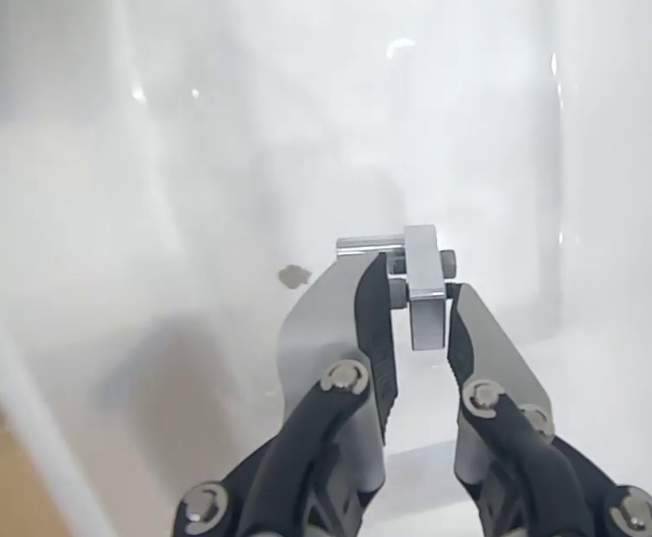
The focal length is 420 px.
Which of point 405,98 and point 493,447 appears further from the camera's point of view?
point 405,98

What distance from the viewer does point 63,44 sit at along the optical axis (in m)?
0.15

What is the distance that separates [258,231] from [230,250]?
15mm

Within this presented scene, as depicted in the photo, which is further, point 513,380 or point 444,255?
point 444,255

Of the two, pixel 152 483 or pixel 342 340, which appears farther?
pixel 152 483

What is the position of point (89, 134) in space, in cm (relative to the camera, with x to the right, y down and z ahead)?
(-8.1, -4.6, 15.7)

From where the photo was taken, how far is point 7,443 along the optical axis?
21.3cm

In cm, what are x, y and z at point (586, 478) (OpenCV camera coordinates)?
(4.9, 4.0, 7.0)

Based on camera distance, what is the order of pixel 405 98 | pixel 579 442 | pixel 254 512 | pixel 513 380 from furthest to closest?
pixel 579 442 → pixel 405 98 → pixel 513 380 → pixel 254 512

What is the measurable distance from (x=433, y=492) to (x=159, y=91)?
0.24 metres

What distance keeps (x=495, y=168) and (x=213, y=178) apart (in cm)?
12.3

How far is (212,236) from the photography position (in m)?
0.19

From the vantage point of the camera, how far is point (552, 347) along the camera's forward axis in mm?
206

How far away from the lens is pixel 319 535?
65 mm

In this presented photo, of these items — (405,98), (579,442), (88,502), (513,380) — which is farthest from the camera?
(579,442)

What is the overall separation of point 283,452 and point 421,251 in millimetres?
74

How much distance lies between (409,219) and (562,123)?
8.2cm

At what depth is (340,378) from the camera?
8.9cm

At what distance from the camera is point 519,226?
0.19 metres

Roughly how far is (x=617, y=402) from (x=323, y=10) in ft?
0.83

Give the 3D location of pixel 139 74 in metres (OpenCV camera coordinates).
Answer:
(-0.071, -0.074, 0.174)

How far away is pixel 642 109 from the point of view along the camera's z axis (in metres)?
0.17

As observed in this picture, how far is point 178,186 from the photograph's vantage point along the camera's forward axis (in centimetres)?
18.5
